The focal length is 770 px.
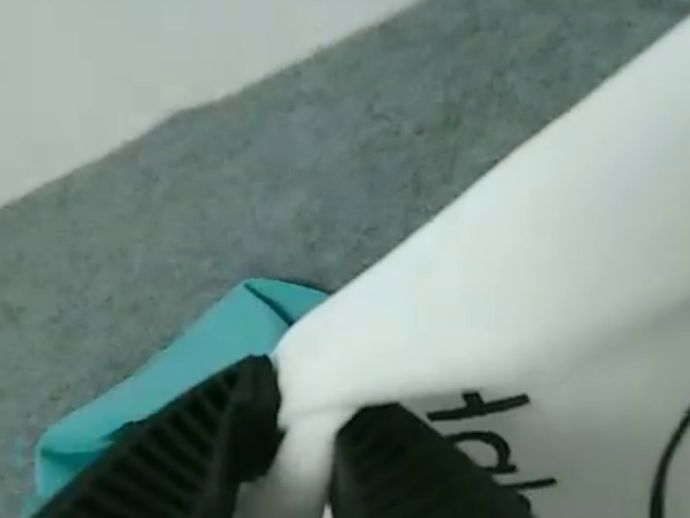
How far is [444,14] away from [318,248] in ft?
0.568

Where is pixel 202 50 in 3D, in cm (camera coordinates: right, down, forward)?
(-9.1, -13.4, 49.1)

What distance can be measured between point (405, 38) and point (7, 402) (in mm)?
307

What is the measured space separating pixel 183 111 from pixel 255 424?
41.2 cm

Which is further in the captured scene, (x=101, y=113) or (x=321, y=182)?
(x=101, y=113)

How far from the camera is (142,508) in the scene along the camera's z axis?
95 mm

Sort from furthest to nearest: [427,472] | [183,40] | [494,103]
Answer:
[183,40]
[494,103]
[427,472]

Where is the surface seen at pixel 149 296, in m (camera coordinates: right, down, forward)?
(-0.107, 0.021, 0.420)

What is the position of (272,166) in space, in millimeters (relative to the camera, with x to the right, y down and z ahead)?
(-42, -53, 443)

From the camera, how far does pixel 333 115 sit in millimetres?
449

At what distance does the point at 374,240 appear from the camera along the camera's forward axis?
15.25 inches

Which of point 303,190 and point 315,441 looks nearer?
point 315,441

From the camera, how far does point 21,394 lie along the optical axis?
1.351 feet

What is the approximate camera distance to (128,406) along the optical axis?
0.327 m

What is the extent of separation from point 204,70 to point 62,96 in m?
0.092

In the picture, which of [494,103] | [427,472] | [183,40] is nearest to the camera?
[427,472]

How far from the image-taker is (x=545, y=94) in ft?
1.318

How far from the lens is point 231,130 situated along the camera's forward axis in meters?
0.475

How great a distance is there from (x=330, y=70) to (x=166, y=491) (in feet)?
1.316

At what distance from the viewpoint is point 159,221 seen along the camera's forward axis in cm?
45.1

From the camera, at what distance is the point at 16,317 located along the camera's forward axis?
1.469ft

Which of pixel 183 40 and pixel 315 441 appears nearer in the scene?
pixel 315 441

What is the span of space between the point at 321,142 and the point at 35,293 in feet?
0.630
